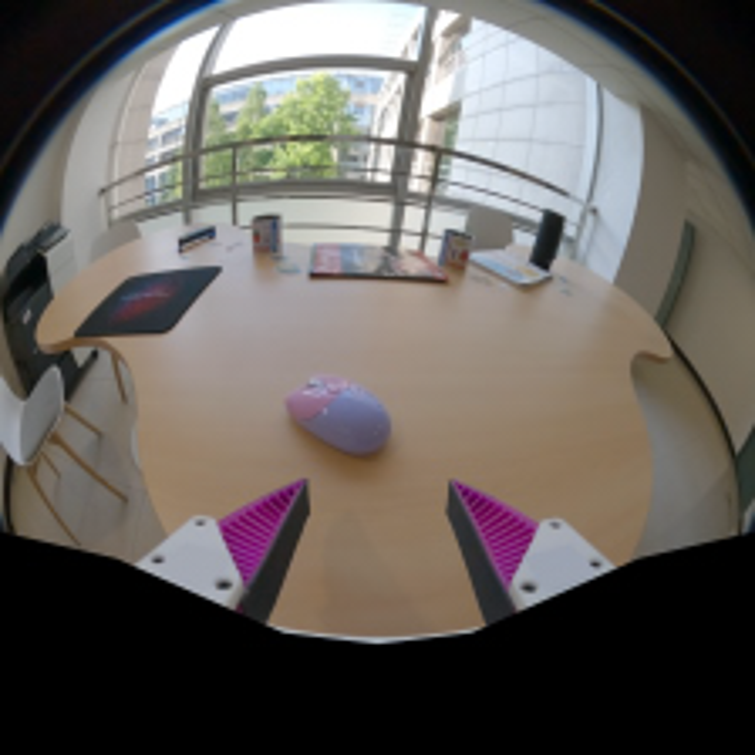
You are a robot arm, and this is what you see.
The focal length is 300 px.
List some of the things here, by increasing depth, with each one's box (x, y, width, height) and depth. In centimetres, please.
1. purple pink computer mouse: [286, 374, 105, 81]; 24.2 cm
2. black mouse pad: [74, 266, 148, 71]; 40.9 cm
3. white tray: [469, 249, 80, 37]; 72.1 cm
4. white chair: [465, 206, 47, 43]; 142.5 cm

